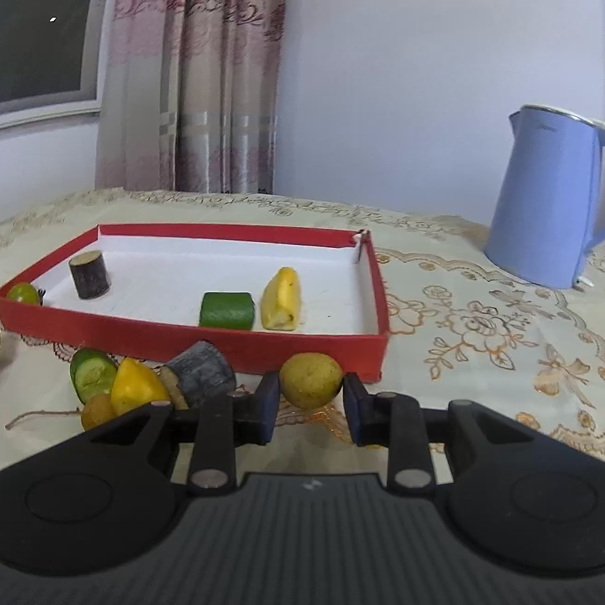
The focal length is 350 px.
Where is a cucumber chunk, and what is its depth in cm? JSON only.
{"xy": [225, 310], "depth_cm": 21.7}
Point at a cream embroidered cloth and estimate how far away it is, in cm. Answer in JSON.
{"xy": [508, 335], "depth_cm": 25.9}
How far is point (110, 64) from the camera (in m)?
0.705
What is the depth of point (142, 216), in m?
0.497
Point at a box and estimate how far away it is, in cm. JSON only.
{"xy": [182, 333], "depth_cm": 18.8}
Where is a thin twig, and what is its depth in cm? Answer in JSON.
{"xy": [37, 413], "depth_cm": 15.2}
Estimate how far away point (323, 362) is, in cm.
13.9
